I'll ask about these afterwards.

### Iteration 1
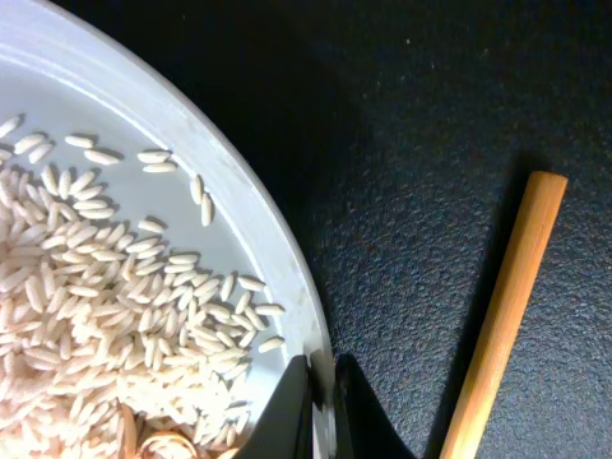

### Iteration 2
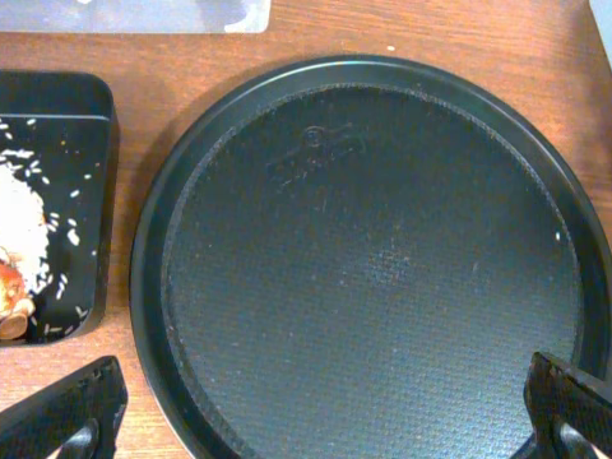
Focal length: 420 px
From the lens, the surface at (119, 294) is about 29.3 cm away.
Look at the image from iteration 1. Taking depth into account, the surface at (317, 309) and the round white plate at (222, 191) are 3.4 cm apart.
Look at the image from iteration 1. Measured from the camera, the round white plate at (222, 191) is 9.3 cm away.
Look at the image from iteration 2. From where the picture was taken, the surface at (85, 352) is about 28.0 cm away.
